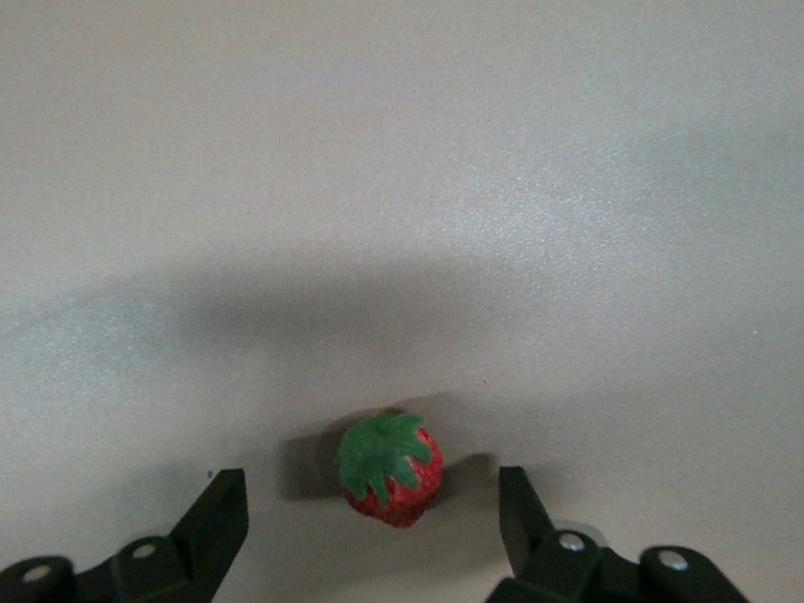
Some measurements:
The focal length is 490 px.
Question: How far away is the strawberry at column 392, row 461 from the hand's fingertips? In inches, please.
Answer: 1.0

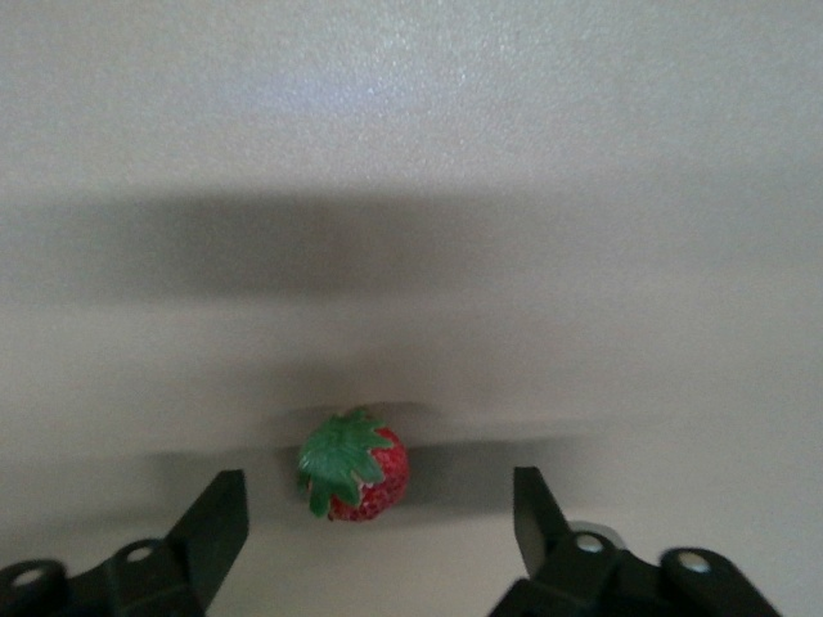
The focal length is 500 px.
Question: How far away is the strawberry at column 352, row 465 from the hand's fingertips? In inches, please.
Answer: 1.0

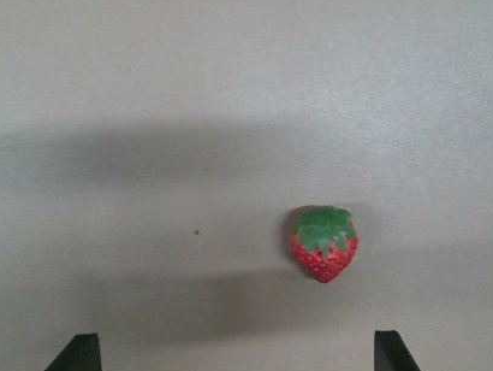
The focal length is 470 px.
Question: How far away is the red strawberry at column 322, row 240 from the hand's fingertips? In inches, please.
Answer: 2.7

